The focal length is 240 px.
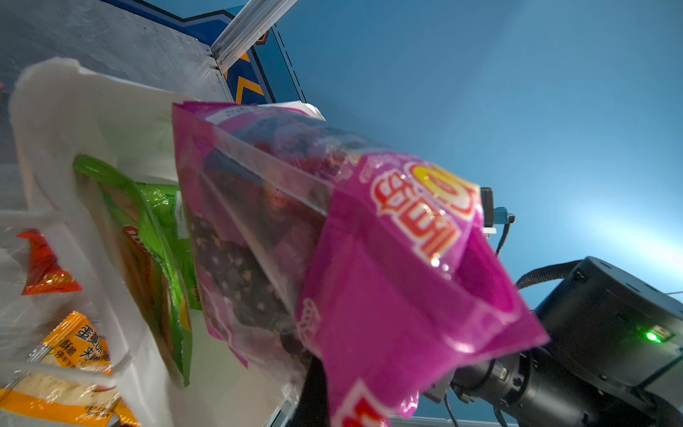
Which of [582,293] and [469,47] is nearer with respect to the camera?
[582,293]

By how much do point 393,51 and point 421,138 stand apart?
167mm

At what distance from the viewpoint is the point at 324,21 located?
506 mm

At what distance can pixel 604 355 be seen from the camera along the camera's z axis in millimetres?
143

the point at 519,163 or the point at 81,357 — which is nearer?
the point at 81,357

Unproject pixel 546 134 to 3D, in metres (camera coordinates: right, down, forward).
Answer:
(0.358, -0.117, 0.399)

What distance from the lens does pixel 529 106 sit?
400 mm

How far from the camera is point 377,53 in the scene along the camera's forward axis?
0.478m

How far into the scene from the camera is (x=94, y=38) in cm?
36.2

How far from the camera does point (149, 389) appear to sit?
0.140 m

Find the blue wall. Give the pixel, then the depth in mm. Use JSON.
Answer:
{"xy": [609, 228], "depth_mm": 397}

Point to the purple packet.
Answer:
(388, 259)

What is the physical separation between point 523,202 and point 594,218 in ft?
0.336

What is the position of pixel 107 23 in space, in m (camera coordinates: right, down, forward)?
(-0.364, -0.281, 0.385)

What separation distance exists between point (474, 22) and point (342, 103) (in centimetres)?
26.4

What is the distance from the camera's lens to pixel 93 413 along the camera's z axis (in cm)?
24.9

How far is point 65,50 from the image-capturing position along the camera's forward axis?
0.327m

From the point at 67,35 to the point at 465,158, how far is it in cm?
65.3

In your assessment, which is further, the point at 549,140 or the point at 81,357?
the point at 549,140
